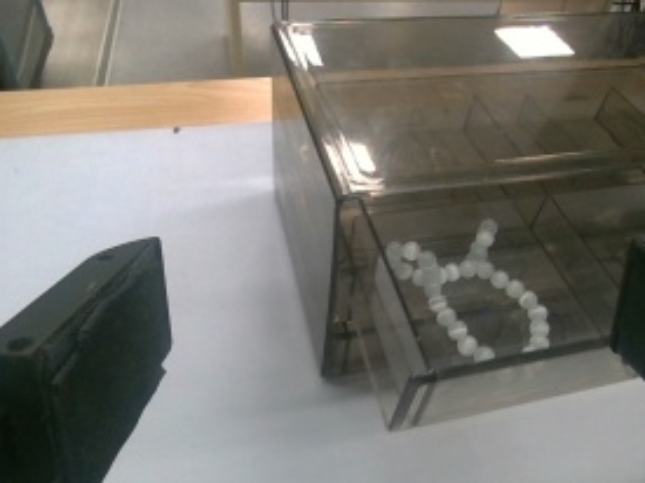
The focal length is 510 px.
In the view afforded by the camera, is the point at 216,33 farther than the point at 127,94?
Yes

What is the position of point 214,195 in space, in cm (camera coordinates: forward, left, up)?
(30.7, 6.4, 2.7)

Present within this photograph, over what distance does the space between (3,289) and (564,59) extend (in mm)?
291

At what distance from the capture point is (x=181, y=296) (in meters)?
0.252

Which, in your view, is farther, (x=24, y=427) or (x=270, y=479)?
(x=270, y=479)

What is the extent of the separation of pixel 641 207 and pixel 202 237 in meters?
0.210

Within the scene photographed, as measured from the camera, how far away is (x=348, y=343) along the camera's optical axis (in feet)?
0.675

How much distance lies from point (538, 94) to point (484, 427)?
14.4 cm

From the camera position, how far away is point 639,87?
0.231 meters

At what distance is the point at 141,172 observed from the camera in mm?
318

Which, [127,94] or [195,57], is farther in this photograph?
[195,57]

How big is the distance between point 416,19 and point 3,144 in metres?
0.266

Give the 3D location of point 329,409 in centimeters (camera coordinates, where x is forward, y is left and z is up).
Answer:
(21.4, -0.3, -7.1)

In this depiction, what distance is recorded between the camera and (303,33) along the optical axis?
231 millimetres

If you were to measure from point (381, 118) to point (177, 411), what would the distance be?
0.470 ft

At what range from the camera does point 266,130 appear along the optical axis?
1.173 feet

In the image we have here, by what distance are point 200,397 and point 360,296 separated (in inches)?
3.59

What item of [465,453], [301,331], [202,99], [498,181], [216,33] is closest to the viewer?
[498,181]

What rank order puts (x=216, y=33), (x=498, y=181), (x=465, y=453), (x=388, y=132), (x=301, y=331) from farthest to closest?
1. (x=216, y=33)
2. (x=301, y=331)
3. (x=465, y=453)
4. (x=388, y=132)
5. (x=498, y=181)

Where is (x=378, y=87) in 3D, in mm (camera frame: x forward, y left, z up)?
(206, -23, 62)

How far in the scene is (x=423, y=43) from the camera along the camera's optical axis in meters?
0.235

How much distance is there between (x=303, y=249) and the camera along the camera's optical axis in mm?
227

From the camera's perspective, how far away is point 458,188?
0.160 meters
